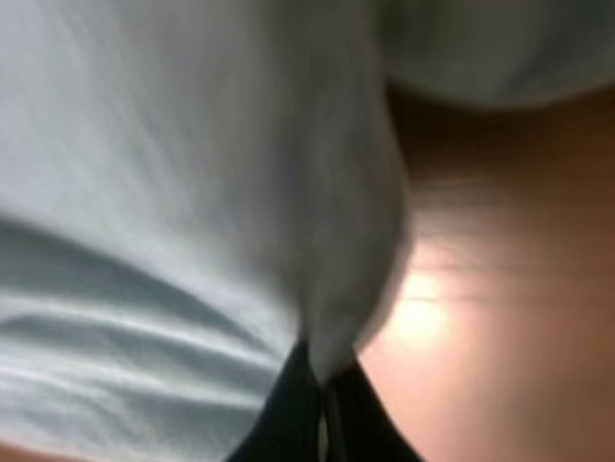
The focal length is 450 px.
For the fingers to line up with the garment seen at (109, 91), the hand should shift 0.054 metres left.
From where the picture was taken, the garment seen at (109, 91) is about 0.115 metres away.
